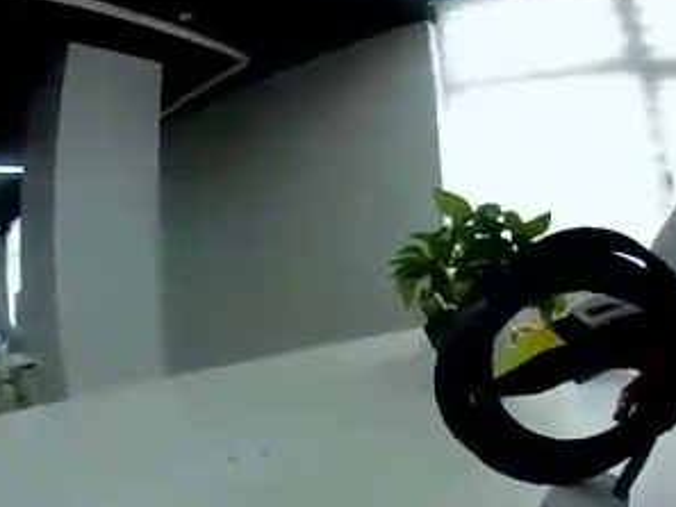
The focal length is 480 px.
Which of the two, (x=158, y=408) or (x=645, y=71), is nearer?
(x=158, y=408)

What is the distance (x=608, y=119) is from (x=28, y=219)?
3.228m

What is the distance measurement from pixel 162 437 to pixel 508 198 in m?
2.151

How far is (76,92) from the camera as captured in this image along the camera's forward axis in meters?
2.381

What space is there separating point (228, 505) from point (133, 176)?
267.8 cm

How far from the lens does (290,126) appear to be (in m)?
3.014

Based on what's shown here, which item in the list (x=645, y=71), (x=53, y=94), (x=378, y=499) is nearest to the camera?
(x=378, y=499)

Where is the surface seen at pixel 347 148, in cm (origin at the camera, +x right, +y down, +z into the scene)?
(4.9, -61.8, 277.7)

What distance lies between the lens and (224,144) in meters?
3.352

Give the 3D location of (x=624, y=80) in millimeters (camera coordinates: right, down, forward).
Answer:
(1393, -952, 2000)

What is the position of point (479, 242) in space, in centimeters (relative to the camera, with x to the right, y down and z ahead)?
(27.8, -2.9, 92.8)

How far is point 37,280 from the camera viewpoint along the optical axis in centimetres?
236.6

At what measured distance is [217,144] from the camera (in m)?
3.392

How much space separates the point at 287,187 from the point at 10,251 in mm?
3506

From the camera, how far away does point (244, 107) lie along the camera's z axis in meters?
3.256

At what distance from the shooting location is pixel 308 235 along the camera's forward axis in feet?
9.507

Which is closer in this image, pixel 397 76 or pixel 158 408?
pixel 158 408

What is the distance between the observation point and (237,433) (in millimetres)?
540

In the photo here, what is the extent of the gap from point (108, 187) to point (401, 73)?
69.39 inches

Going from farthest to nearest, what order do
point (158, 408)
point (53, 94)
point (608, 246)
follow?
1. point (53, 94)
2. point (158, 408)
3. point (608, 246)

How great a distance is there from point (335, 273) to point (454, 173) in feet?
2.898

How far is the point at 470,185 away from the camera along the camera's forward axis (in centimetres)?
243.2

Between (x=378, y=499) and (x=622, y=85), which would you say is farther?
(x=622, y=85)
